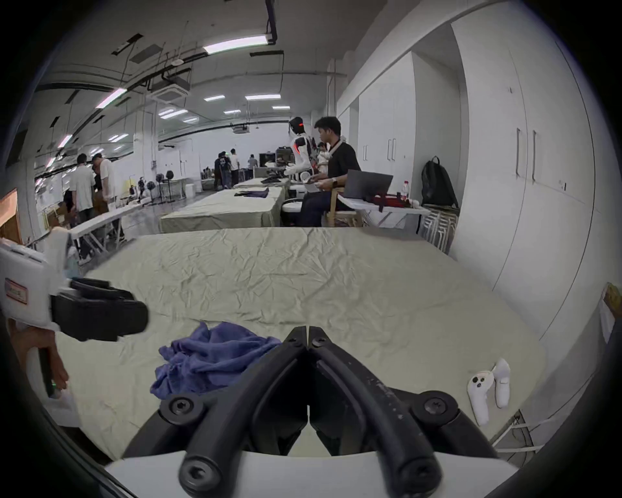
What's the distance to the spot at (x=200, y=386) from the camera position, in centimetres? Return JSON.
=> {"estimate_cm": 21.8}
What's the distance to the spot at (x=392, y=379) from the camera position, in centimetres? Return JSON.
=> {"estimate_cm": 29.6}
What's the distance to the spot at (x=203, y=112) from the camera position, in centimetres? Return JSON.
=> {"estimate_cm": 531.6}
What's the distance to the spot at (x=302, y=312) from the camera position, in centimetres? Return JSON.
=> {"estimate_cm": 48.0}
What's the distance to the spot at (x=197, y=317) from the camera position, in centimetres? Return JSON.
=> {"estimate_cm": 42.3}
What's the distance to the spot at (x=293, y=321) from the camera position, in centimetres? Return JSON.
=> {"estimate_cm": 45.0}
